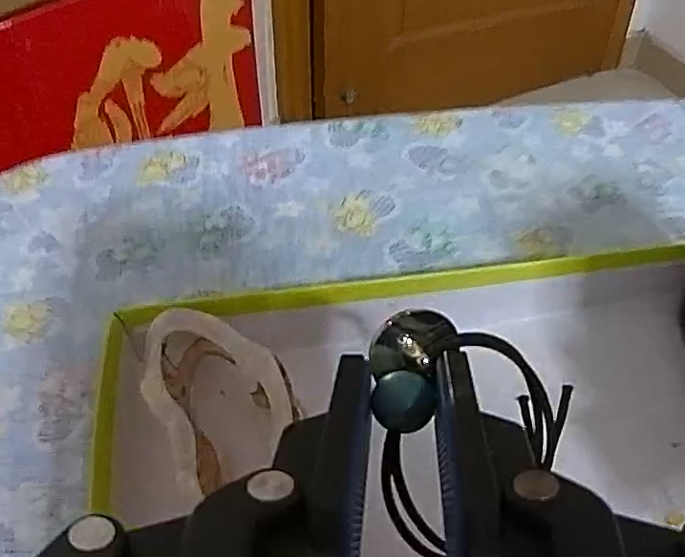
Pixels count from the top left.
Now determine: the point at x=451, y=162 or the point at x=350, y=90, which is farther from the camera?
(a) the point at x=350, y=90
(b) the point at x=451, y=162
a
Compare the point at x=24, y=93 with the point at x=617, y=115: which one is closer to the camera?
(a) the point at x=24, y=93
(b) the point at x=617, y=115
b
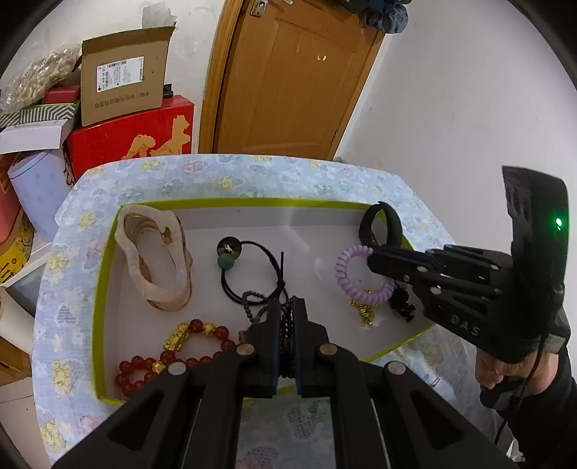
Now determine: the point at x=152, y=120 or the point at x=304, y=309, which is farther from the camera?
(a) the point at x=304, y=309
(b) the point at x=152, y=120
b
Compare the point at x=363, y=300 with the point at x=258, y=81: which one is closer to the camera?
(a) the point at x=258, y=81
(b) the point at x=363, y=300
b
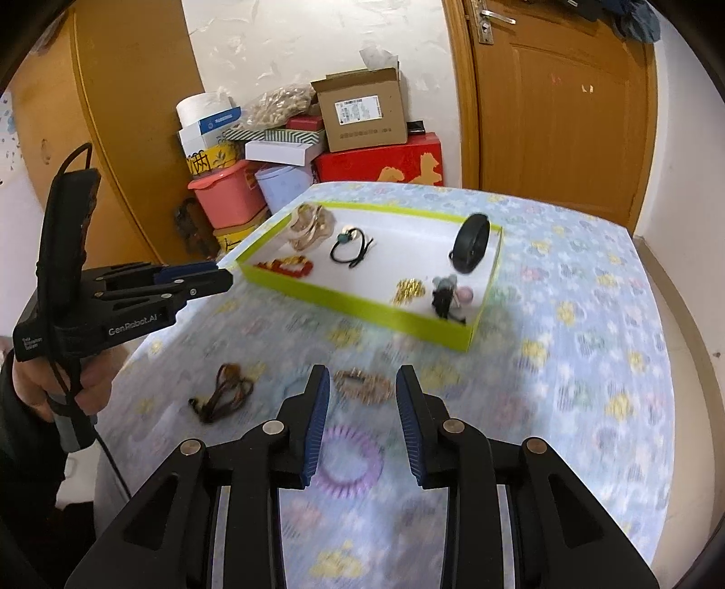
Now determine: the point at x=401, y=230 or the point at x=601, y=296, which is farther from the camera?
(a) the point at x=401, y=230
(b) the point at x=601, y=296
a
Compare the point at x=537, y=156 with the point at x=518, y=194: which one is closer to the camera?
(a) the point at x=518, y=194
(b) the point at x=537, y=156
b
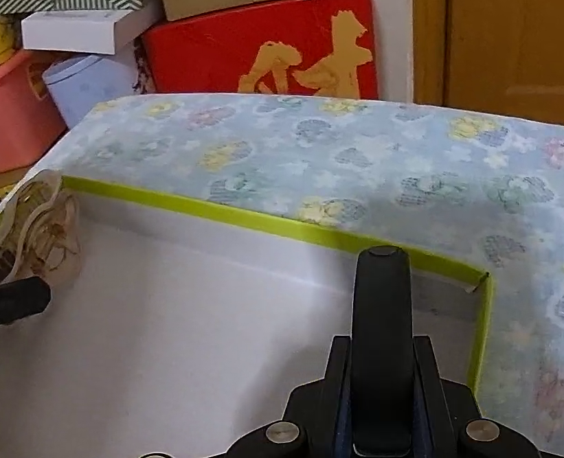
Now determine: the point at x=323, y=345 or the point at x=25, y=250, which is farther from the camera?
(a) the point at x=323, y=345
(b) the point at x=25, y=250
b
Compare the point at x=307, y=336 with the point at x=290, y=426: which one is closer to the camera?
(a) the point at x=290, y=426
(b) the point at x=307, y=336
a
